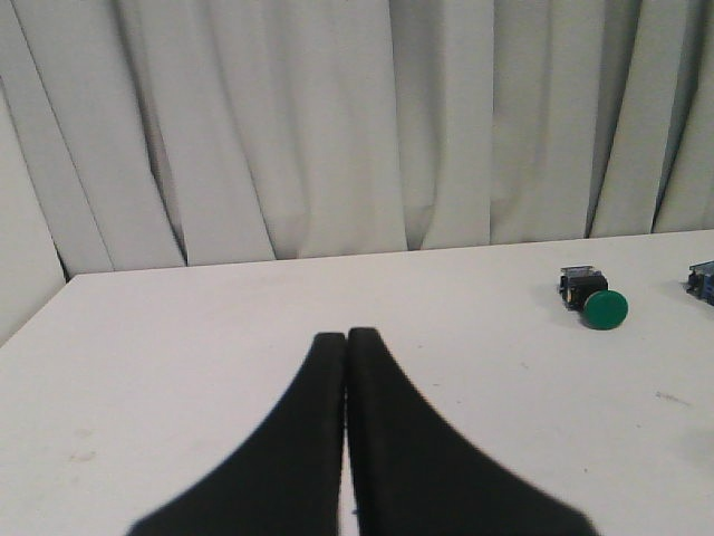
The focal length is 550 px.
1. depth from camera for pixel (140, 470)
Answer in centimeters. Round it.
39 cm
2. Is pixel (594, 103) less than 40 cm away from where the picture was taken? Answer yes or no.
no
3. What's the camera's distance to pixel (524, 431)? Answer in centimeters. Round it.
40 cm
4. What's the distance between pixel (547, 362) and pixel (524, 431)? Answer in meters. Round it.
0.09 m
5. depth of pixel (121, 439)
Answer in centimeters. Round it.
43 cm
